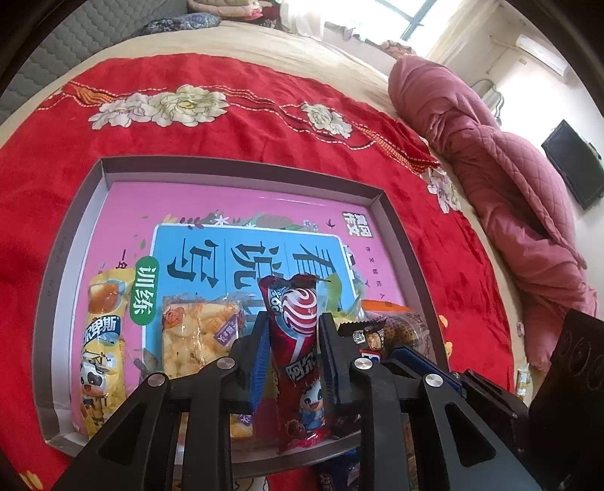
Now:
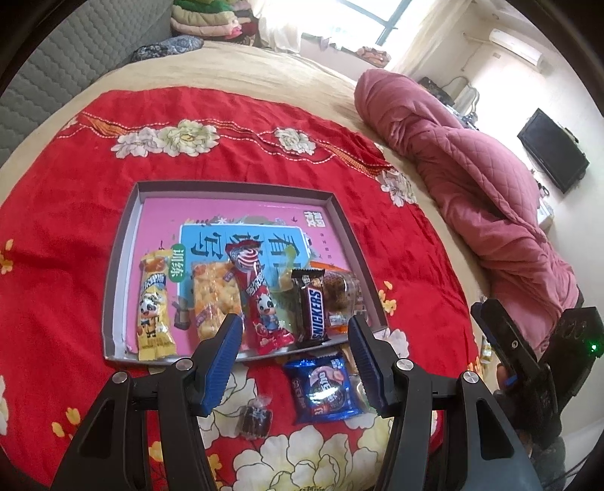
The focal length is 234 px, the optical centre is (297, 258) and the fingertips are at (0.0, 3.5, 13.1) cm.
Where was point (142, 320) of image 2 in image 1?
[83, 396]
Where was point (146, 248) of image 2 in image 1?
[102, 261]
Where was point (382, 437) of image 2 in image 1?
out of view
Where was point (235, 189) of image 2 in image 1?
[246, 172]
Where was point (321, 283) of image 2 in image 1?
[380, 341]
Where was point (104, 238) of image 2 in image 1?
[46, 242]
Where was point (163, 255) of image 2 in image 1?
[120, 280]
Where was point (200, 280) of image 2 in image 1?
[174, 337]
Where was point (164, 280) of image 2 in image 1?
[116, 326]
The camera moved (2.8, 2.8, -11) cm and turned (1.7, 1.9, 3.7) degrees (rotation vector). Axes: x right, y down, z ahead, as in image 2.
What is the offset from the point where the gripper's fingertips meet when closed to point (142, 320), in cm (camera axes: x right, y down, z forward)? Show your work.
Same point in image 1: (83, 396)
Lens distortion: too large to triangulate
Estimated depth: about 17.2 cm
Right of the camera: about -14.0 cm
Down from the camera: about 5.6 cm
From the fingertips = (right, down, depth) - fingertips = (-14.0, 5.6, 17.2) - (0.0, 3.5, 13.1) = (-14.0, 2.1, 4.1) cm
Would the fingertips close on that exact spot? no
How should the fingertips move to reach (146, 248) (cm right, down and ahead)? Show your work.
Same point in image 1: (102, 261)
Lens distortion: too large to triangulate
Estimated depth: about 23.5 cm
Right of the camera: about -17.8 cm
Down from the camera: about -1.3 cm
From the fingertips = (right, down, depth) - fingertips = (-17.8, -1.3, 23.5) - (0.0, 3.5, 13.1) = (-17.8, -4.8, 10.4) cm
Would the fingertips close on that exact spot? no
